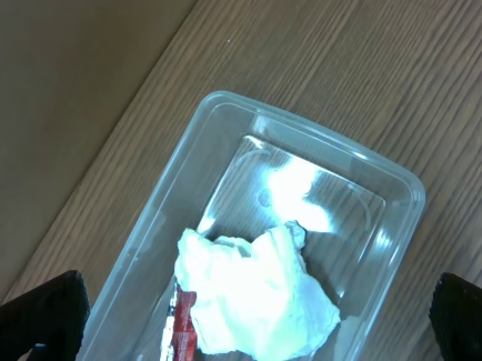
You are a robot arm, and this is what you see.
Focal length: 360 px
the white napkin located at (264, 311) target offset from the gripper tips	0.5 cm to the right; 17.9 cm down; 15.8 cm forward.
